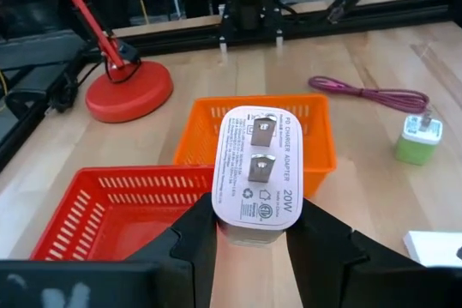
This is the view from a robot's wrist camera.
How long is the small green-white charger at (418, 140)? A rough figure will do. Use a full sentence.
Along its longest axis, the small green-white charger at (418, 140) measures 0.06 m.
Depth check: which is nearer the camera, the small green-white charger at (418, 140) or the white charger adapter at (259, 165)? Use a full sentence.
Of the white charger adapter at (259, 165) and the small green-white charger at (418, 140), the one nearer the lens is the white charger adapter.
